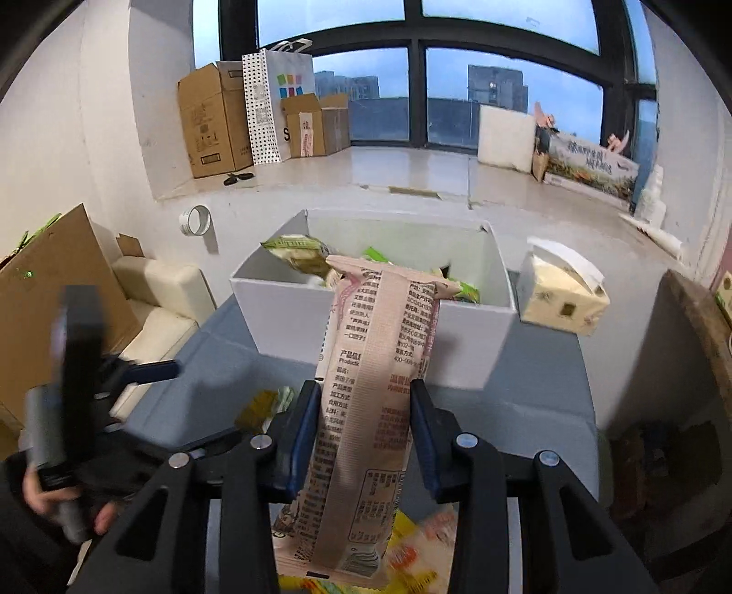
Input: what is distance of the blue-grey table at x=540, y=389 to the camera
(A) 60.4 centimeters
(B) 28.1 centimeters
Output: (B) 28.1 centimeters
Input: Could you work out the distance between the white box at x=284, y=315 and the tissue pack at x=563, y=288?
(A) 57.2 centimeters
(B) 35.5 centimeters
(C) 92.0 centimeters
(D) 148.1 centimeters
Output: (B) 35.5 centimeters
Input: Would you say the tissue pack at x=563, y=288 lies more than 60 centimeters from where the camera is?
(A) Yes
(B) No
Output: (B) No
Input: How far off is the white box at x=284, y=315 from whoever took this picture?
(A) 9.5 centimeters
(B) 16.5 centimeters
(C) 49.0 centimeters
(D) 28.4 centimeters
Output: (D) 28.4 centimeters
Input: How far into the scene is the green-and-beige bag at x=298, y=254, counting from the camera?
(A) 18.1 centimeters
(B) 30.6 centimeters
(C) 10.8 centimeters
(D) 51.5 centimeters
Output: (B) 30.6 centimeters
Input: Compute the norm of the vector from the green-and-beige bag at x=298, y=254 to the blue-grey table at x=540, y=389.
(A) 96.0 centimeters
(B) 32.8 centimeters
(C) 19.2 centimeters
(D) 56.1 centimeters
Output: (B) 32.8 centimeters
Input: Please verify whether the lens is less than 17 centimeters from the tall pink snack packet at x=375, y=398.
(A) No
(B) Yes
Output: (B) Yes
